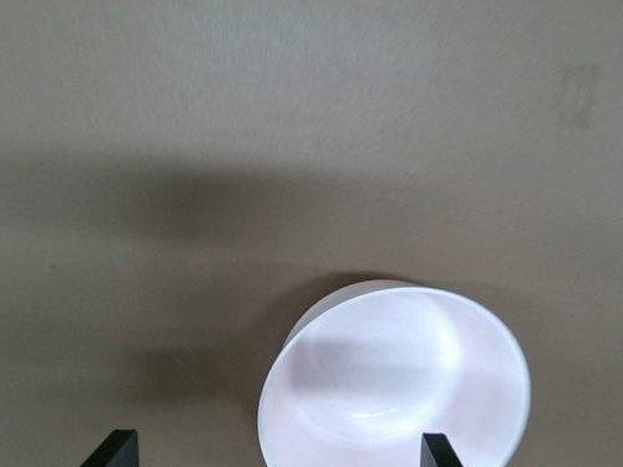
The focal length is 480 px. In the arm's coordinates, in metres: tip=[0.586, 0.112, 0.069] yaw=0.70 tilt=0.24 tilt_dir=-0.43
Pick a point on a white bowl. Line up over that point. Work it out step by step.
White bowl: at (391, 361)
Going straight down, the gripper lands at: (274, 338)
Gap right in the picture ≈ 0.060 m
Gap up in the picture ≈ -0.017 m
Picture right, in the arm's axes = (cos(yaw), sin(yaw)) = (cos(0.70), sin(0.70)) = (0.765, 0.644)
Picture up, in the arm's axes = (-sin(yaw), cos(yaw)) = (-0.644, 0.765)
Move = gap right × picture right + gap up × picture up = 0.060 × (0.765, 0.644) + (-0.017) × (-0.644, 0.765) = (0.057, 0.026) m
Goal = tip + move = (0.586, 0.112) + (0.057, 0.026) = (0.643, 0.138) m
Length of the move = √(0.057² + 0.026²) = 0.063 m
Lined up already (within 0.02 m)? 0.063 ≥ 0.02, so no
